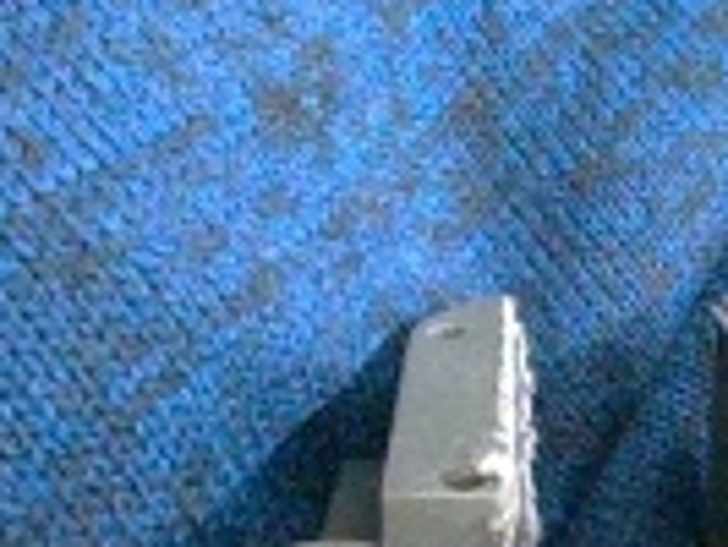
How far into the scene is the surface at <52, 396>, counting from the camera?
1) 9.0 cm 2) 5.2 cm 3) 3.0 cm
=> 1
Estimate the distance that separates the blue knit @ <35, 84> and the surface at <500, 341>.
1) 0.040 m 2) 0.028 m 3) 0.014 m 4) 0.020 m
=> 1
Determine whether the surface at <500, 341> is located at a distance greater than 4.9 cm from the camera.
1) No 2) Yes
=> 2
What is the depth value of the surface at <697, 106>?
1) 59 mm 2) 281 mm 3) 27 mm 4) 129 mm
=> 4
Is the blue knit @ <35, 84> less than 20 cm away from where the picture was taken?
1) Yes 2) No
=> 1
